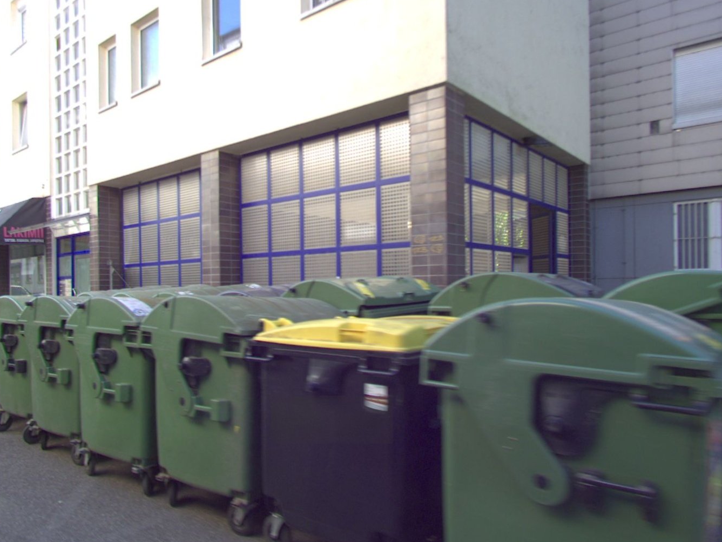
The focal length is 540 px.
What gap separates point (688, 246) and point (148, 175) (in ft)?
34.6

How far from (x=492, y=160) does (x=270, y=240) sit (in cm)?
369

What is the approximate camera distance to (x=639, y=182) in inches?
426

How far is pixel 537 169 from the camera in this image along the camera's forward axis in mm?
9711

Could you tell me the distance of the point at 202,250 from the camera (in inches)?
403

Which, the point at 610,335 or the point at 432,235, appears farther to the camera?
the point at 432,235

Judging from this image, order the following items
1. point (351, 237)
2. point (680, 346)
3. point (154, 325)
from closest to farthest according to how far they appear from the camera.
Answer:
point (680, 346)
point (154, 325)
point (351, 237)

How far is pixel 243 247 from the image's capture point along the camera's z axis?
937 cm

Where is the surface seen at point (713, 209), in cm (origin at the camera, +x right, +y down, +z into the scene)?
(625, -106, 1027)

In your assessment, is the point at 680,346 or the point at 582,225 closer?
the point at 680,346

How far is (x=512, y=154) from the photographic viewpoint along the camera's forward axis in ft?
29.0

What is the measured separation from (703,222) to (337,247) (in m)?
6.93

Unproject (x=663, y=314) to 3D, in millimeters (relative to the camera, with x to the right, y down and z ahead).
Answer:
(978, 138, 1850)

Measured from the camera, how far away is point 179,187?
35.1ft

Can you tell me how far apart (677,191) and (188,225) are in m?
9.25

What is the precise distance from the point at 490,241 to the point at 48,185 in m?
11.2

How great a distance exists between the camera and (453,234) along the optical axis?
6.62 m

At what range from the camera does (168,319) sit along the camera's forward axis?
10.9 ft

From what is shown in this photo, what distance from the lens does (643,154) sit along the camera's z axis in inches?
423

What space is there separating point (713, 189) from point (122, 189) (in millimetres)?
11838

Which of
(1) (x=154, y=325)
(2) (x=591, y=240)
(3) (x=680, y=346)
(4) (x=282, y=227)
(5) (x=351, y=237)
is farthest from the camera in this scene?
(2) (x=591, y=240)

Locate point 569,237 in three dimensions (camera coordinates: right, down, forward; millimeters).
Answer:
(4095, -643, 11108)

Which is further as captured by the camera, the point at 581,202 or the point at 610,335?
the point at 581,202
